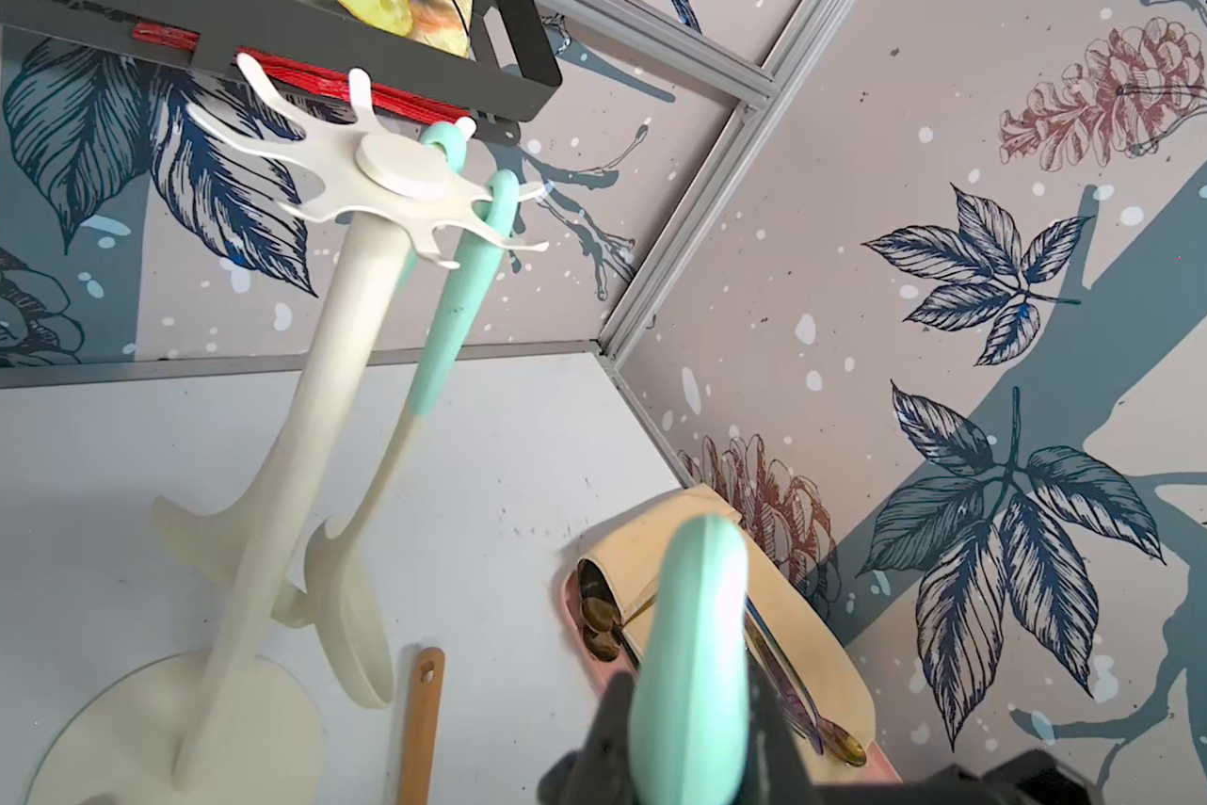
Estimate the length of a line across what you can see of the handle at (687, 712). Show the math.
Actual size ≈ 1.3 cm
Opposite edges: (629, 712), (748, 712)
Size in pixels = 748 - 629 = 119 px
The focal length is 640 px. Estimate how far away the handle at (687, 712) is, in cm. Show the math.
Distance from the camera = focal length · actual size / size in pixels = 640 · 1.3 / 119 = 7.0 cm
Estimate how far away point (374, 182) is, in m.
0.186
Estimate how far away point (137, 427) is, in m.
0.501
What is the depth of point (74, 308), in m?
0.513
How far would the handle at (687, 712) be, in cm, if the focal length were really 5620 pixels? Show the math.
Distance from the camera = focal length · actual size / size in pixels = 5620 · 1.3 / 119 = 61.4 cm
